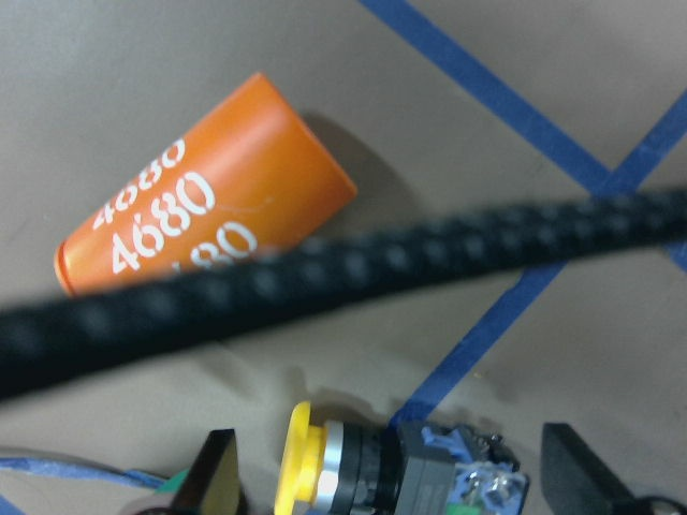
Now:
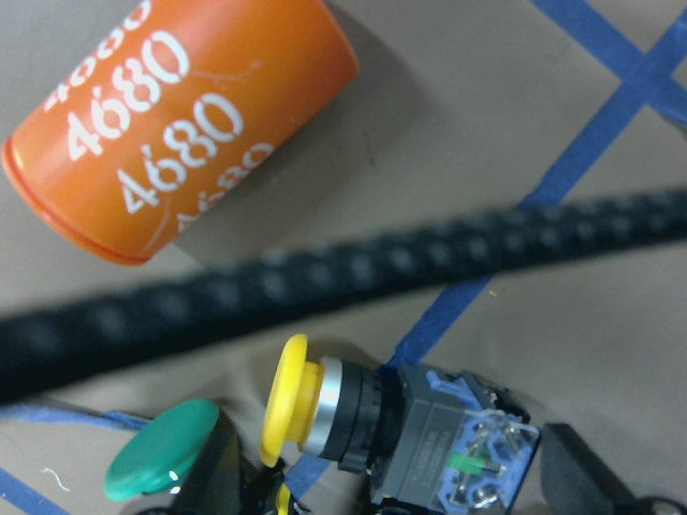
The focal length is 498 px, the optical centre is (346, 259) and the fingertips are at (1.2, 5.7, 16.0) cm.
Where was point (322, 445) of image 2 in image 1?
[329, 504]
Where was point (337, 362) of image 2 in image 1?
[339, 424]
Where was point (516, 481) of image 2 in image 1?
out of view
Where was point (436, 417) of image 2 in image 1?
[430, 472]
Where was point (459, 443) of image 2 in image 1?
[454, 494]
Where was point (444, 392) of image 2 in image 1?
[437, 447]
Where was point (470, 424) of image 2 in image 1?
[462, 476]
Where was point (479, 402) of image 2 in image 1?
[470, 454]
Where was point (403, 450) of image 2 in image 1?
[402, 504]
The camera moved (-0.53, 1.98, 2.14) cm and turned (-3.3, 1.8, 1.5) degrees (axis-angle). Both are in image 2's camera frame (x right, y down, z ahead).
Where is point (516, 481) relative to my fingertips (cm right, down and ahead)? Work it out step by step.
Same point in image 1: out of view, so can't triangulate
Depth ≈ 14.5 cm
Right of the camera = (x − centre x) × depth ÷ focal length = (516 − 346) × 14.5 ÷ 498 = 4.9 cm
Down from the camera = (y − centre y) × depth ÷ focal length = (481 − 259) × 14.5 ÷ 498 = 6.5 cm
Offset = (right, down, depth) − fingertips = (4.9, 6.5, 14.5) − (1.2, 5.7, 16.0) = (3.7, 0.8, -1.5) cm
Between the fingers? maybe
